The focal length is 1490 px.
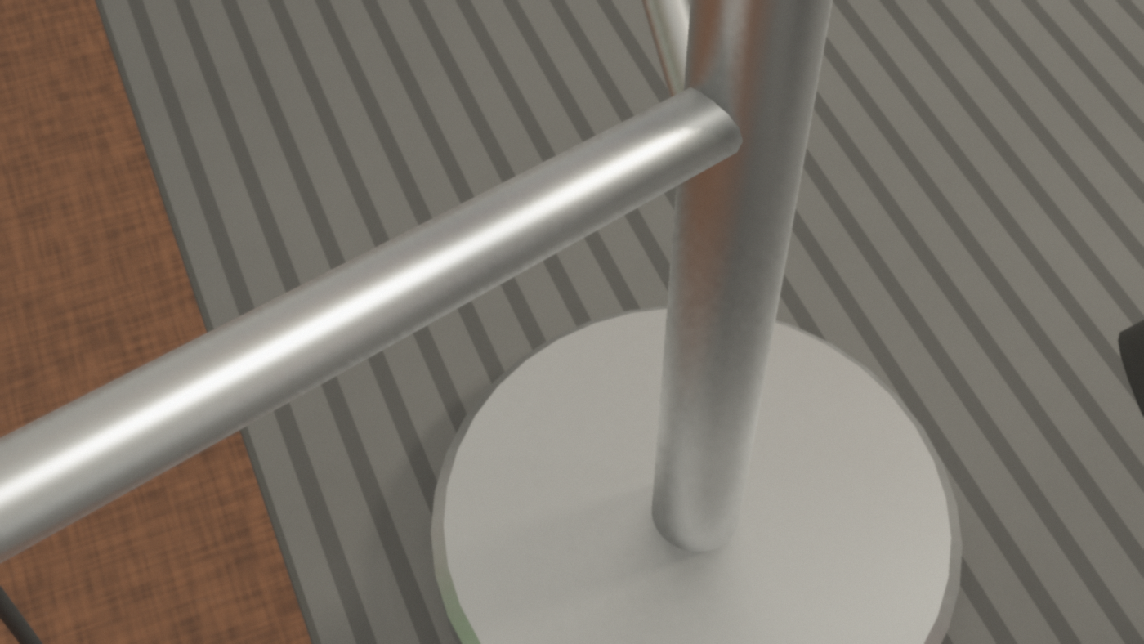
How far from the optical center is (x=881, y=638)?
31.0 cm

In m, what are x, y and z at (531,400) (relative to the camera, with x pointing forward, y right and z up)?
(0.344, -0.009, -0.018)

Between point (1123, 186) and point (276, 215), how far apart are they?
0.226 metres

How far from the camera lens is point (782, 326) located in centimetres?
35.6

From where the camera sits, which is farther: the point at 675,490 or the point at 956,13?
the point at 956,13

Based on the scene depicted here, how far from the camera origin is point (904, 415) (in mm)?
341

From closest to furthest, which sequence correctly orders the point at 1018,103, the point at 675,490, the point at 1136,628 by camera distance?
the point at 675,490 < the point at 1136,628 < the point at 1018,103

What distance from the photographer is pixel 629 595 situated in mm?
316

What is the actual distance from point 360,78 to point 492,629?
18.0 centimetres

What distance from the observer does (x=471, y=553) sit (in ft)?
1.056

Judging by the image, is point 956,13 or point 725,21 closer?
point 725,21

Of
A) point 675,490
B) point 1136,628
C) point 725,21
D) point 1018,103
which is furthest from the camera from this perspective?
point 1018,103

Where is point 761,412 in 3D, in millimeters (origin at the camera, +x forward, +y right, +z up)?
(342, 43, -21)

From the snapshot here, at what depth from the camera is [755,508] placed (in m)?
0.328

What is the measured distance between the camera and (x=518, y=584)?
0.318 metres

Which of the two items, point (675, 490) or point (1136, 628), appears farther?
point (1136, 628)

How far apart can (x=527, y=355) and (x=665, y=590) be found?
69 mm

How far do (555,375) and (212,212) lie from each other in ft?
0.365

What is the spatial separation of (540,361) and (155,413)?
19.4 cm

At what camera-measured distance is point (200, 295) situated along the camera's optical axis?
38.1 centimetres

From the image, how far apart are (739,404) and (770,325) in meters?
0.021

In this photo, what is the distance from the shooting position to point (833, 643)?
30.9cm

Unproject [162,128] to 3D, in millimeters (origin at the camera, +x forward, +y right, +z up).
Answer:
(414, -114, 54)
